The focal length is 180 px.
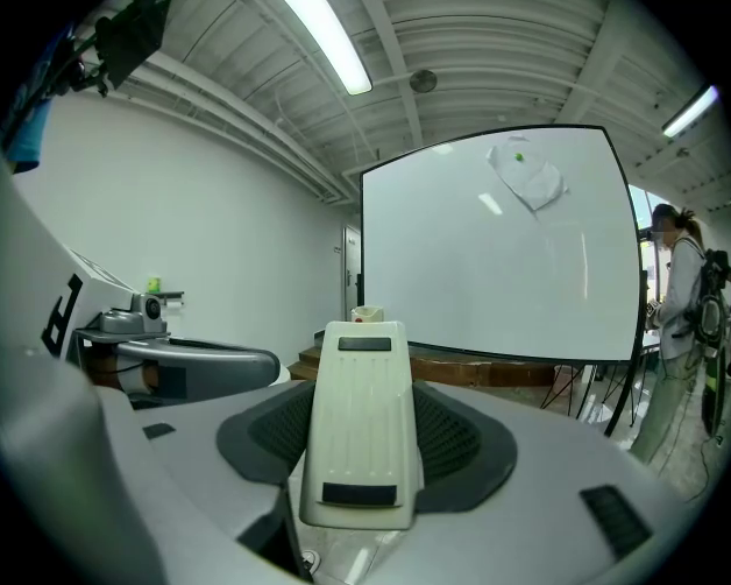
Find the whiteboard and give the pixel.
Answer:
(503, 240)

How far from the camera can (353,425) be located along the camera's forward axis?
0.076 meters

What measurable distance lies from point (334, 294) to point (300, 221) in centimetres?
136.4

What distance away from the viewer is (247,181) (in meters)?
1.520

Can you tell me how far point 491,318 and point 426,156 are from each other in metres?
0.745

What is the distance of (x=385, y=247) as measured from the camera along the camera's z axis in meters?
0.818

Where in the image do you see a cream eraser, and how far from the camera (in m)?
(360,422), 0.076 m

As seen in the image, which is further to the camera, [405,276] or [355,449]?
[405,276]

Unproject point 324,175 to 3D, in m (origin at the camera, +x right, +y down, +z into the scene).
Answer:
(-0.551, -1.573, 2.085)

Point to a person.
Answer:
(681,332)

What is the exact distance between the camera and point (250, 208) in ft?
5.275

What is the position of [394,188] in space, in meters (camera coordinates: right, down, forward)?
(0.139, -0.506, 0.780)

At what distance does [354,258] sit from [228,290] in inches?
105.15

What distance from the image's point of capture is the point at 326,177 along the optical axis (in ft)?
7.041

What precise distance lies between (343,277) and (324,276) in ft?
2.079

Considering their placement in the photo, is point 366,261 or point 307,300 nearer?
point 366,261

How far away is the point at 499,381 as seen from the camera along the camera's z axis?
147.8 centimetres

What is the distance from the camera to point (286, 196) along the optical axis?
2.071m

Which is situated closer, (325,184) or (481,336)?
(481,336)

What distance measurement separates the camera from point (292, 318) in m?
2.214
